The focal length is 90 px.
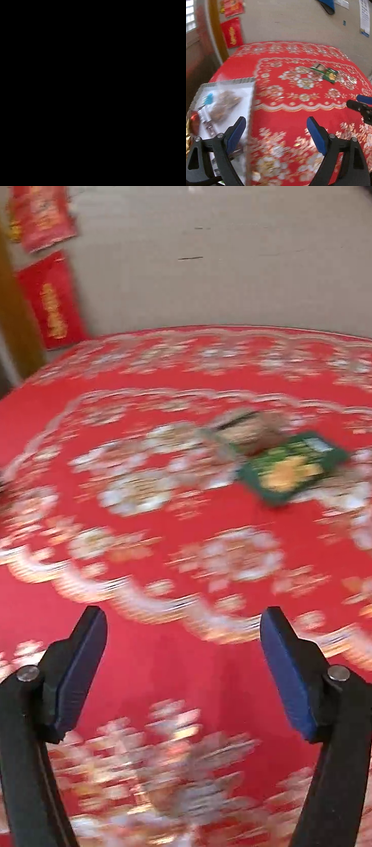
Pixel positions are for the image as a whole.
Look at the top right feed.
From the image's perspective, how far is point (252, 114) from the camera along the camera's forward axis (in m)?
0.19

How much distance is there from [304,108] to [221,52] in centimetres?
74.6

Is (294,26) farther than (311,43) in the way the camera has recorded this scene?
No

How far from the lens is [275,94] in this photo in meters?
0.25

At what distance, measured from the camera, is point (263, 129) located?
0.597ft

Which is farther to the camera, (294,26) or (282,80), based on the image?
(294,26)

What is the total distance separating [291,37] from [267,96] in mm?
557

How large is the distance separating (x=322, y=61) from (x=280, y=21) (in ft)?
1.37

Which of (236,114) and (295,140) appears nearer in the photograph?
(295,140)

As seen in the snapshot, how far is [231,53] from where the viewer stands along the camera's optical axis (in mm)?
653

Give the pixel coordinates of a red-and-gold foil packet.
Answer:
(193, 123)

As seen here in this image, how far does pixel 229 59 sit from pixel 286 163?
1.711 feet

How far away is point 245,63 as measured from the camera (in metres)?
0.37

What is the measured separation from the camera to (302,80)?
0.28m

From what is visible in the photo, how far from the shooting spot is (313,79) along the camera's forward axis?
291 millimetres

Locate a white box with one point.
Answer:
[248,91]

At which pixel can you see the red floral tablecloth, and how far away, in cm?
[291,114], 20.6 cm

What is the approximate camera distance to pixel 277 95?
244 mm

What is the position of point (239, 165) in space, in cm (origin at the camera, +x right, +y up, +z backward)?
(-7.9, -14.9, -12.1)

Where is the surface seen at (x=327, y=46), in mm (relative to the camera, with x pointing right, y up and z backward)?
(397, 377, -563)
